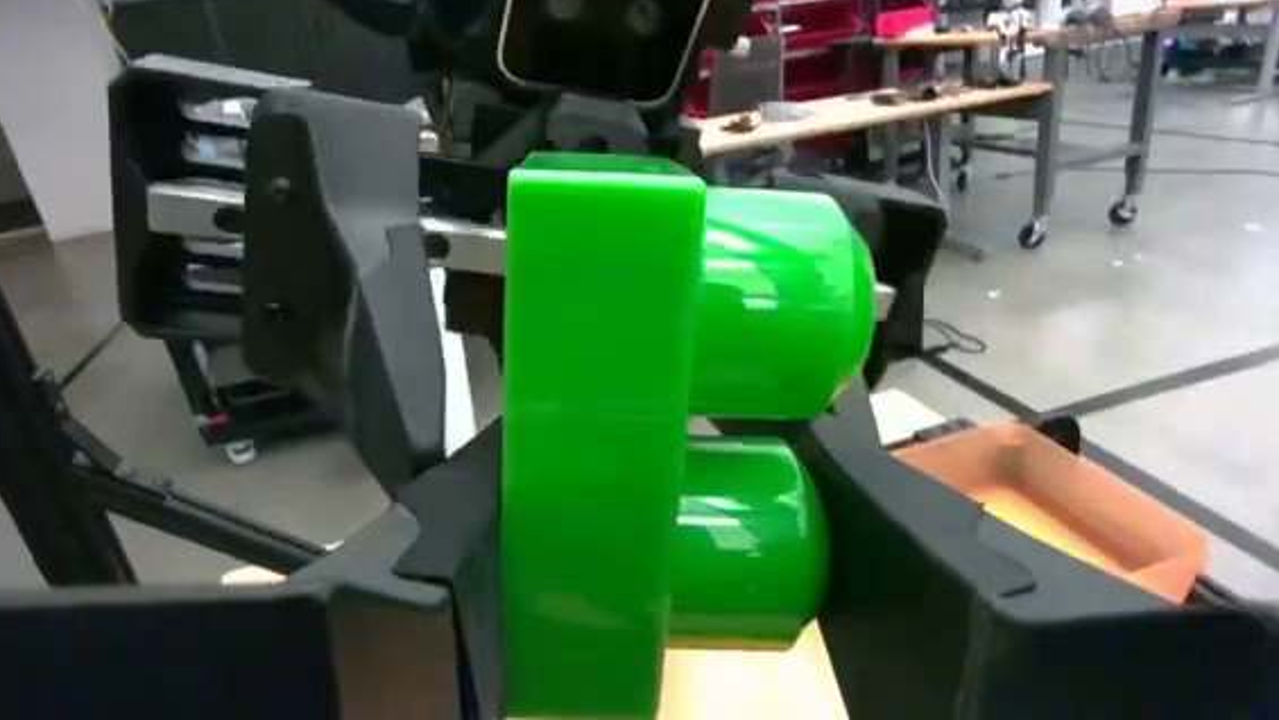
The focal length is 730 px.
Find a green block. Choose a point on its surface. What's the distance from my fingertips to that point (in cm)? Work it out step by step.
Where the fingertips would meet: pixel (672, 442), depth ≈ 10.9 cm
Green block: pixel (605, 218), depth ≈ 7.2 cm
Forward = object depth - fingertip depth = 7.2 - 10.9 = -3.7 cm
Right of the fingertips ≈ -1.0 cm
Down from the fingertips ≈ -2.8 cm
Distance = √(forward² + right² + down²) = √((-3.7)² + (-1.0)² + (-2.8)²) = 4.7 cm
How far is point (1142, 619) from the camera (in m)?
0.045
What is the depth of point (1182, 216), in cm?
353.7
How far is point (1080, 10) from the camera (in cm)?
319.8
